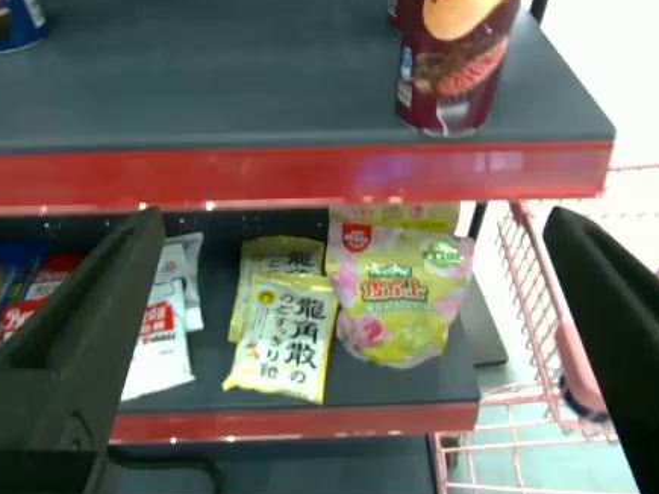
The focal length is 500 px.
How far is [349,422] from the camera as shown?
65.3 centimetres

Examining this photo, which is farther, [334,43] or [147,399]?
[147,399]

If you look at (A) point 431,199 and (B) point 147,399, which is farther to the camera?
(B) point 147,399

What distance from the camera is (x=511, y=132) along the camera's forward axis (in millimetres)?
330

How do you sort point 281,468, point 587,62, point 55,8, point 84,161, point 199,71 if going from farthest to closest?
1. point 587,62
2. point 281,468
3. point 55,8
4. point 199,71
5. point 84,161

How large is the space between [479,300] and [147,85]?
46.02 inches

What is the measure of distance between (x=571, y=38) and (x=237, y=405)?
255.0cm

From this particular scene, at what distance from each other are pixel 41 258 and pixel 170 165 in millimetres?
589

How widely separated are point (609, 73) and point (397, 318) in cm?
222.5

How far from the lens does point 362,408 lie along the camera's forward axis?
0.644m

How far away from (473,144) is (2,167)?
0.312m

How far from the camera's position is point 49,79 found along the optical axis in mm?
385

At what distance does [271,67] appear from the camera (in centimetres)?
39.6

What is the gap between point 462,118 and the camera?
321 millimetres

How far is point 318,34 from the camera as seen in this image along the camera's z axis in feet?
1.450

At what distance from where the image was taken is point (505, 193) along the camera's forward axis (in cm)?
34.7

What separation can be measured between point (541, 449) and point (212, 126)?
1085 millimetres

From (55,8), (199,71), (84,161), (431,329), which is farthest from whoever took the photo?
(431,329)

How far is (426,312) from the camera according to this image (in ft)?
2.008

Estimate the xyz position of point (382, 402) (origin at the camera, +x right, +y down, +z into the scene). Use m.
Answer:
(0.068, 0.202, 0.647)

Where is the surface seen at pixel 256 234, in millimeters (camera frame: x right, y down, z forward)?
(-120, -20, 802)

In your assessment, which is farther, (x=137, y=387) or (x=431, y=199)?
(x=137, y=387)

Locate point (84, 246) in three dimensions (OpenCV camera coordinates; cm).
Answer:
(-40.4, -0.1, 79.6)
